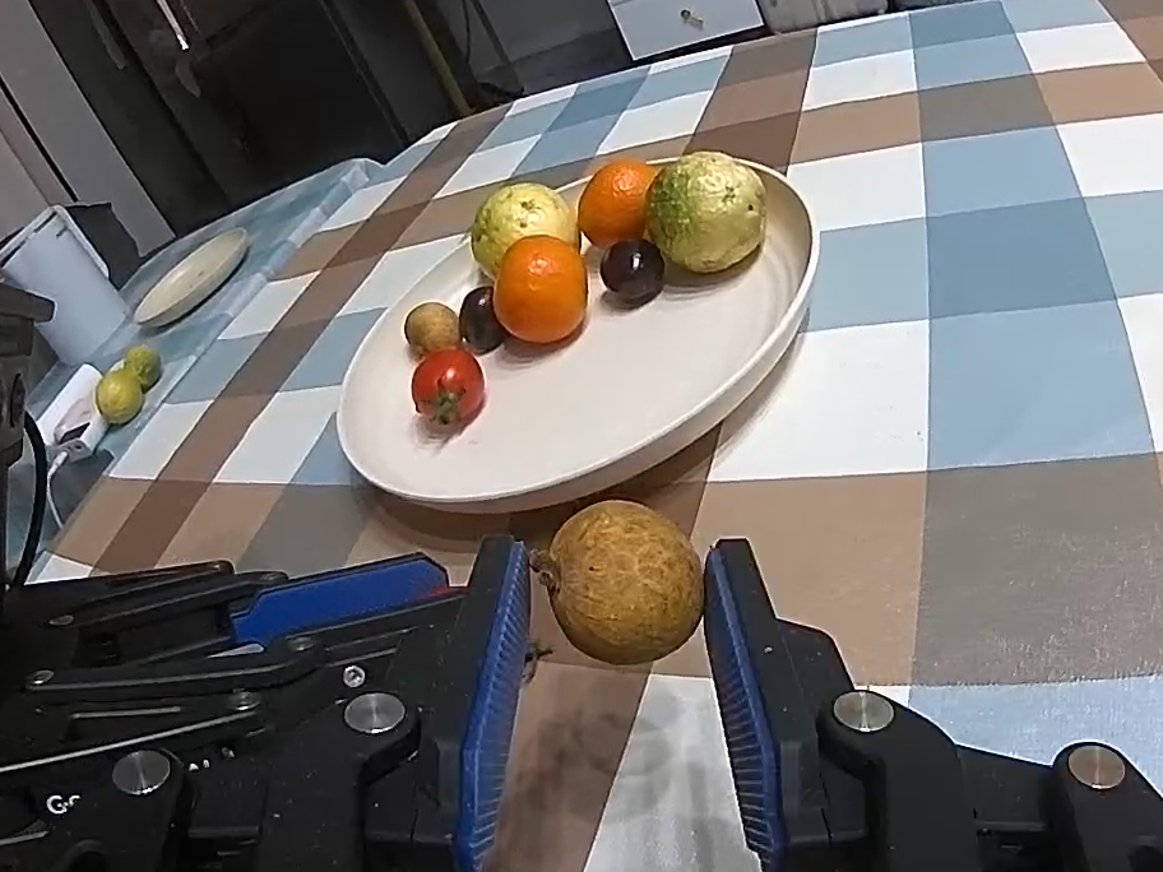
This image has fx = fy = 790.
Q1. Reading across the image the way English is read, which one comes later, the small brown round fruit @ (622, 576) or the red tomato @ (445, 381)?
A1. the small brown round fruit

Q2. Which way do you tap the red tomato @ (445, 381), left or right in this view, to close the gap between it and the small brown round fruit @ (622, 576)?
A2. right

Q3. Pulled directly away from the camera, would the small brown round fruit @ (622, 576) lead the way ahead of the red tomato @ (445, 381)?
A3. no

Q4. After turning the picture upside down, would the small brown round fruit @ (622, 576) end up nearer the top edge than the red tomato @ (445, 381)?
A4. yes

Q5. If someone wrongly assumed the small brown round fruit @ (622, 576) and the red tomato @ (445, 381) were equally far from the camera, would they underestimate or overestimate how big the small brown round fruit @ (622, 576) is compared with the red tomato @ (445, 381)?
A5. overestimate

